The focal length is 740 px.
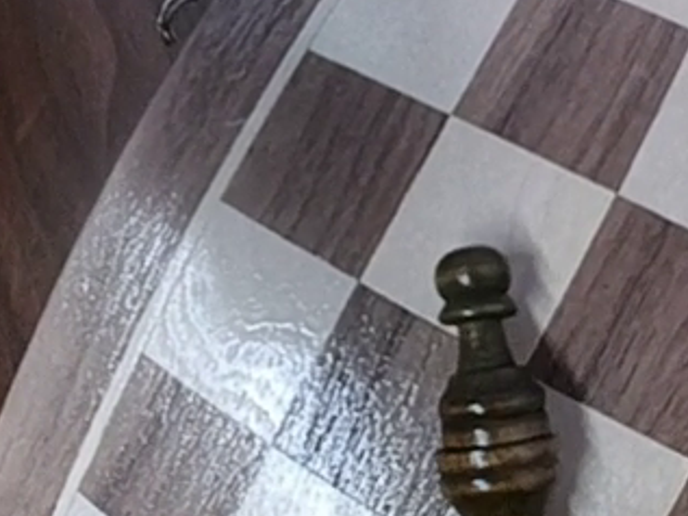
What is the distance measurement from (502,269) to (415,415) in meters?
0.027

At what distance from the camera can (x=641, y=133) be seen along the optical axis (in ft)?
0.345

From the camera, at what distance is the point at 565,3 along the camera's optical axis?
112 millimetres

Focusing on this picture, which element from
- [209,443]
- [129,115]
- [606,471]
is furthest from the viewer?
[129,115]

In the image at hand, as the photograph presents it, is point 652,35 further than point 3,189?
No

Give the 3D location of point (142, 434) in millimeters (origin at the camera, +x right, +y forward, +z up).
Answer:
(-37, 126, -31)

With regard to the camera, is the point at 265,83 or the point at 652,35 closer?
the point at 652,35

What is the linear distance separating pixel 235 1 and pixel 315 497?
9.0 centimetres

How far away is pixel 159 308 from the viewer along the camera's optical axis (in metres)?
0.129

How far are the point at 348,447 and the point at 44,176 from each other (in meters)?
0.109

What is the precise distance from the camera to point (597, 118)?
4.25 inches

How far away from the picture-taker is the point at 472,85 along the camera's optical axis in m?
0.116

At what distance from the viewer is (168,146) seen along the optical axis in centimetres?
13.3

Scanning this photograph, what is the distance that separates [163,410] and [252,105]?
56 mm

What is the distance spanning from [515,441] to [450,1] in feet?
0.240

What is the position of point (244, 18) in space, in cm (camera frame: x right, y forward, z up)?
(-2.0, 13.2, 4.4)

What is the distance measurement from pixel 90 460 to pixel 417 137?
0.084m

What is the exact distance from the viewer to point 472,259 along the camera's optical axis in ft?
0.334

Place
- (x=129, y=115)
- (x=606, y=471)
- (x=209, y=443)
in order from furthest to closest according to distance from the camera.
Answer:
(x=129, y=115), (x=209, y=443), (x=606, y=471)

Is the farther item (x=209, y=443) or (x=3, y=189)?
(x=3, y=189)

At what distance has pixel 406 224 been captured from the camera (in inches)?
4.56

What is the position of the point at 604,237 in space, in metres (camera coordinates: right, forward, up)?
(0.039, 0.105, 0.003)

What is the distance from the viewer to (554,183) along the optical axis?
0.109 m
